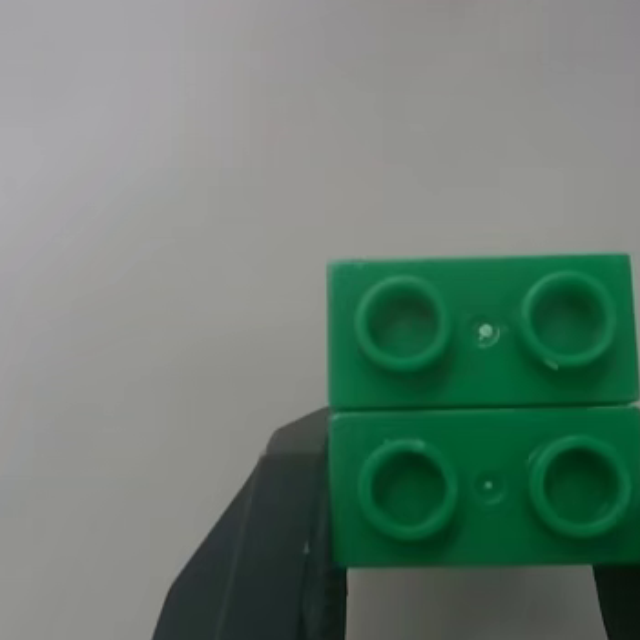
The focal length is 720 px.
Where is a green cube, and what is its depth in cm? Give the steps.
Location: (465, 485)
Edges: (487, 409), (489, 564)
Span in the image = √((489 − 487)² + (564 − 409)²) = 155 px
Actual span ≈ 1.6 cm
Depth = focal length × actual span / span in the image = 720 × 1.6 / 155 = 7.4 cm
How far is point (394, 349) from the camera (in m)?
0.080
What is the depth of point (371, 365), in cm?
8.0
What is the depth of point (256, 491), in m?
0.074
